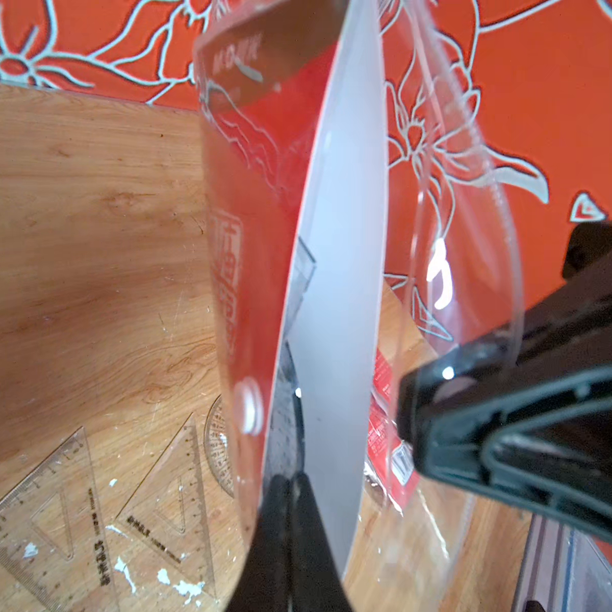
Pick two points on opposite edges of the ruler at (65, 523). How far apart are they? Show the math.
Real size ≈ 7.6 cm
Opposite edges: (24, 478), (111, 572)
Size in pixels = sqrt((111 - 24)^2 + (572 - 478)^2) = 128 px
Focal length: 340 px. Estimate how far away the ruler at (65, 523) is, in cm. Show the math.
Distance from the camera = focal length * real size / size in pixels = 340 * 7.6 / 128 = 20.2 cm
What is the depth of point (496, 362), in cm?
7.8
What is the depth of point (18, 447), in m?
0.22
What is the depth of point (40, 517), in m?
0.21
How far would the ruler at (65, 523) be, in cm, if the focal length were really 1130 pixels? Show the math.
Distance from the camera = focal length * real size / size in pixels = 1130 * 7.6 / 128 = 67.1 cm
